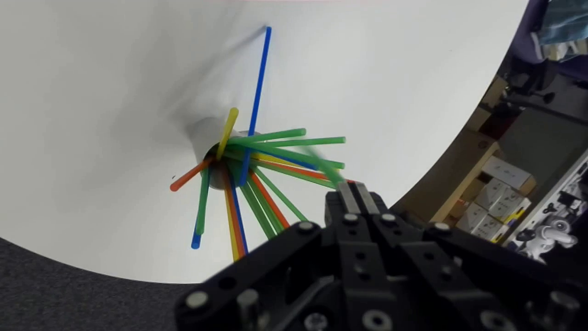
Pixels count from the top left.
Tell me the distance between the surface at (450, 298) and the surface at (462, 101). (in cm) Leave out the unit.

89.0

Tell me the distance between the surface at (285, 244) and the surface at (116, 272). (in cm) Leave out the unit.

58.5

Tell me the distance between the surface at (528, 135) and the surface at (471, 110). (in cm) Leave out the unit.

109.2

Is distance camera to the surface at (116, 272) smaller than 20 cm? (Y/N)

N

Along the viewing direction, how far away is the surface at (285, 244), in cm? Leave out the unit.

10.9

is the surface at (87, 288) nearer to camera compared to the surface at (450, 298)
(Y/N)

N

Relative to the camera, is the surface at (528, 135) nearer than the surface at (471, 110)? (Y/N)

N

